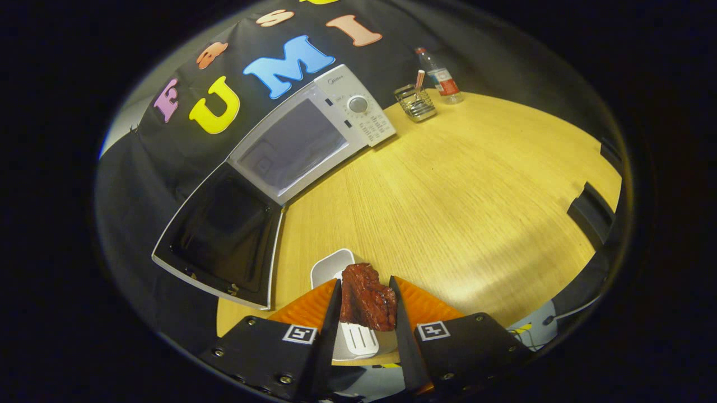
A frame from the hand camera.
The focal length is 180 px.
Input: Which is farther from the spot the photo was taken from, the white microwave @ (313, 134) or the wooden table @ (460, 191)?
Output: The white microwave.
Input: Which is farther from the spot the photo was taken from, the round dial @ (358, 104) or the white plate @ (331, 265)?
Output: The round dial.
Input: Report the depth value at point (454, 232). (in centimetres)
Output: 19.0 cm.
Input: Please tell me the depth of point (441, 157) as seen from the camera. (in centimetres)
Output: 28.2 cm.
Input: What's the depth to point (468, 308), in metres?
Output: 0.124 m.
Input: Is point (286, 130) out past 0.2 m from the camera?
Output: Yep.
